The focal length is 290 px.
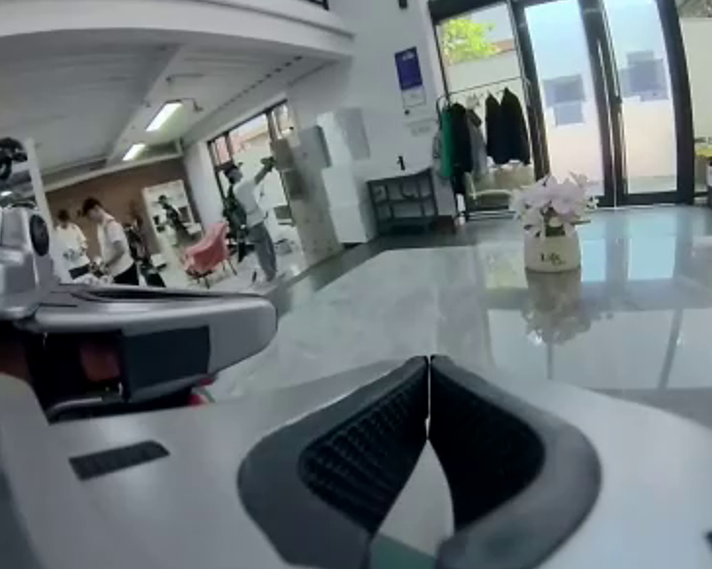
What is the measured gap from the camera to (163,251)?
18.644 feet

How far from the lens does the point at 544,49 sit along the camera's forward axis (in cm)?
192.7

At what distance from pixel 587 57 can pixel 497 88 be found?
1001 mm

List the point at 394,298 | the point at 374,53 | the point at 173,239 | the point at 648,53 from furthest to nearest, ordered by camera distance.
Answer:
the point at 173,239 > the point at 374,53 > the point at 648,53 > the point at 394,298

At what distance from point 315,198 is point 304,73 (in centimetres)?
178.6

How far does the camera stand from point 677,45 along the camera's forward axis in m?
1.072

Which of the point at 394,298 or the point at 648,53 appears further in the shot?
the point at 648,53

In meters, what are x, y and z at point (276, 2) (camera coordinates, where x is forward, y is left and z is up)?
(2.078, 0.937, 2.567)

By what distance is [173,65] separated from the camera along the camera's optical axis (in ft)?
7.875

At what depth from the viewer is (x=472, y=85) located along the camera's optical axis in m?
2.580

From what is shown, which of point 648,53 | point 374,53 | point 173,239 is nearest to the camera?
point 648,53

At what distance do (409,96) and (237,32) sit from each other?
1.867m

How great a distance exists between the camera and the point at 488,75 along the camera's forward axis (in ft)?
7.949

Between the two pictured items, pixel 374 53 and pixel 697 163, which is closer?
pixel 697 163

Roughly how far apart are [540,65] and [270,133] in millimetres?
4234

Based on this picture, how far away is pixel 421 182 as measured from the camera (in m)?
3.057

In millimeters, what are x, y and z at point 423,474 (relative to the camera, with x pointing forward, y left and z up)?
(278, -57, -191)

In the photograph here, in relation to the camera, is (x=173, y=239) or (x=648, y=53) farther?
(x=173, y=239)

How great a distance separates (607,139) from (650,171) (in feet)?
1.870

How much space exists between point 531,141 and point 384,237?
201.5 cm

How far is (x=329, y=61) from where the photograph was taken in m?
3.190

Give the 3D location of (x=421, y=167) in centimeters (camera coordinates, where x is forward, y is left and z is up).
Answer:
(311.9, -71.4, 132.4)

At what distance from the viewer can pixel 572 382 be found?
0.293 meters
